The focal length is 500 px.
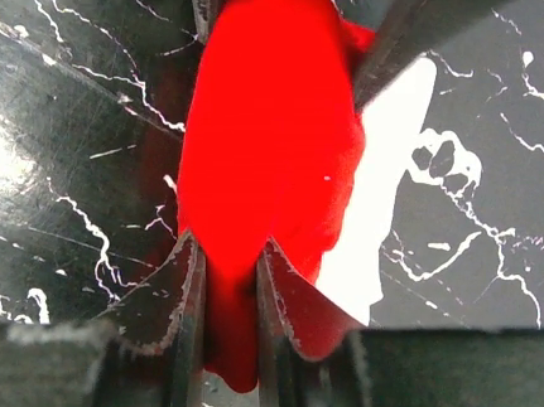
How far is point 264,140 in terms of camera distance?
0.112 metres

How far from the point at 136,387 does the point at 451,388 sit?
0.029m

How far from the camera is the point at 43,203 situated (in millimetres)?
148

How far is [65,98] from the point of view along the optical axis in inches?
5.78

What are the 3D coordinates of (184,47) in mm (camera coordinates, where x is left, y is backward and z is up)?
(29, -159, 52)

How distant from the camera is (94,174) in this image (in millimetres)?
153

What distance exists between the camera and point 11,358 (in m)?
0.032

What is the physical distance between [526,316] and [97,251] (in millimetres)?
192

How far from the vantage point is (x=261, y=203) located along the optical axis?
0.114 metres

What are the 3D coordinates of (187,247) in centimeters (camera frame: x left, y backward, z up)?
(2.1, -12.2, -1.1)

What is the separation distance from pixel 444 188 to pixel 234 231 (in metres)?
0.125

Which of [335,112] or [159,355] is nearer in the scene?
[159,355]

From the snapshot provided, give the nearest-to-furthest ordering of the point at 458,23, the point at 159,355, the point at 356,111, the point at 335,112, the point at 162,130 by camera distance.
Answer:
the point at 159,355, the point at 458,23, the point at 335,112, the point at 356,111, the point at 162,130

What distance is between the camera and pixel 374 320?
20.1 centimetres

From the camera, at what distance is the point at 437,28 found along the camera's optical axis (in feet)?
0.326

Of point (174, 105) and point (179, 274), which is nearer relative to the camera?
point (179, 274)

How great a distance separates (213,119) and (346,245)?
0.319 feet

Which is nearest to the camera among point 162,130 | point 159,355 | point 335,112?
point 159,355

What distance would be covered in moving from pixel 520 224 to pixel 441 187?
4.8 centimetres

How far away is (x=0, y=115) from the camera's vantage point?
140 millimetres

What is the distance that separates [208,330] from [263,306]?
0.028 meters

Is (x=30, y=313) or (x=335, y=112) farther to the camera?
(x=30, y=313)

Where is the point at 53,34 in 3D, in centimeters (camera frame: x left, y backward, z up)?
(6.6, -14.3, 5.1)
